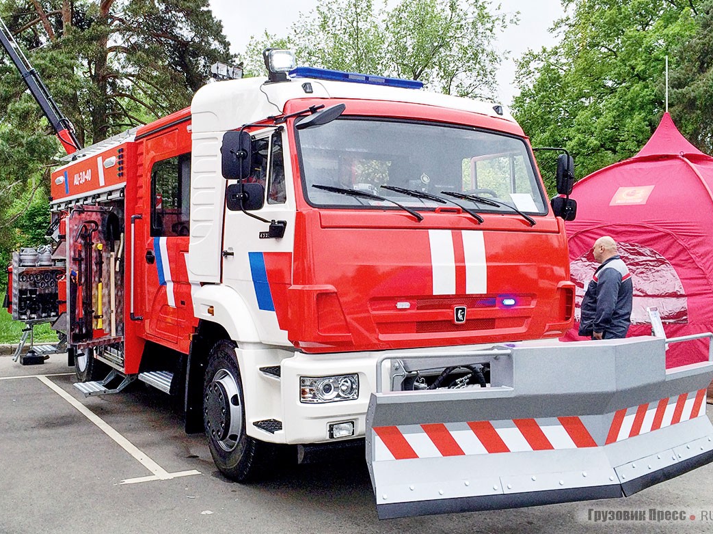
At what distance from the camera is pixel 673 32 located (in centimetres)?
2564

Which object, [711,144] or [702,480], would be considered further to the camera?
[711,144]

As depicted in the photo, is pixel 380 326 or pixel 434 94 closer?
pixel 380 326

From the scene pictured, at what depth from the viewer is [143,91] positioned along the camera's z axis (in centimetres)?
2198

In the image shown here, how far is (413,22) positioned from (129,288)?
29468mm

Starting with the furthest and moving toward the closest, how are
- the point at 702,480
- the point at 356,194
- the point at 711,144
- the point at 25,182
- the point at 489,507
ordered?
the point at 711,144 → the point at 25,182 → the point at 702,480 → the point at 356,194 → the point at 489,507

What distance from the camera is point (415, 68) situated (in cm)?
3381

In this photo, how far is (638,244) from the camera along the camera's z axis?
29.4 feet

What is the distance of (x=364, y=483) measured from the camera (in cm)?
535

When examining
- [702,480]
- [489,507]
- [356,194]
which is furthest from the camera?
[702,480]

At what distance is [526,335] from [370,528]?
1.71 metres

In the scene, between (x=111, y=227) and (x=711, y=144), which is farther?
(x=711, y=144)

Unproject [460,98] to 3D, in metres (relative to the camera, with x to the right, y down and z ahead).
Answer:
(0.82, -1.33, 5.68)

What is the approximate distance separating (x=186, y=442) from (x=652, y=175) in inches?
261

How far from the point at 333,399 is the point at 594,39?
28.2 meters

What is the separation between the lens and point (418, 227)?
4.59 meters

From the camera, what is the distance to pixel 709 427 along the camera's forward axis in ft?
16.1

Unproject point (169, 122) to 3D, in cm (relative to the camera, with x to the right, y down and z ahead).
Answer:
(-166, -129, 636)

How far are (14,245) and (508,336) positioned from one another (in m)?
23.7

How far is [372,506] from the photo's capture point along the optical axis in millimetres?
4865

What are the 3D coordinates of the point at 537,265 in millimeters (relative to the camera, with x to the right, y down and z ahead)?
(1279, -12, 5069)

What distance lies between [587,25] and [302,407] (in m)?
29.5

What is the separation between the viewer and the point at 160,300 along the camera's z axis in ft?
21.2
